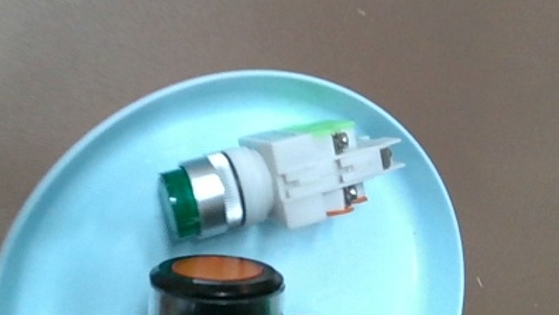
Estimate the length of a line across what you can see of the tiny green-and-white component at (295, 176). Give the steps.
Physical size ≈ 8.2 cm
Edge pixels: (163, 203), (393, 157)
Size in pixels = √((393 - 163)² + (203 - 157)²) = 235 px
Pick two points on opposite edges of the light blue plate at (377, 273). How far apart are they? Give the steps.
Physical size ≈ 17.5 cm
Edge pixels: (3, 246), (459, 236)
Size in pixels = √((459 - 3)² + (246 - 236)²) = 456 px
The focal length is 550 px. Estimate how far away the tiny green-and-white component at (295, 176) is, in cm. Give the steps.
Depth = focal length × physical size / size in pixels = 550 × 8.2 / 235 = 19.2 cm
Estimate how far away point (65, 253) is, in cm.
18.9
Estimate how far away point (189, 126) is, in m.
0.20
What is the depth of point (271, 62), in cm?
21.3
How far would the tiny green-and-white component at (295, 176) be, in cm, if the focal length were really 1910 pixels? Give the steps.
Depth = focal length × physical size / size in pixels = 1910 × 8.2 / 235 = 66.6 cm
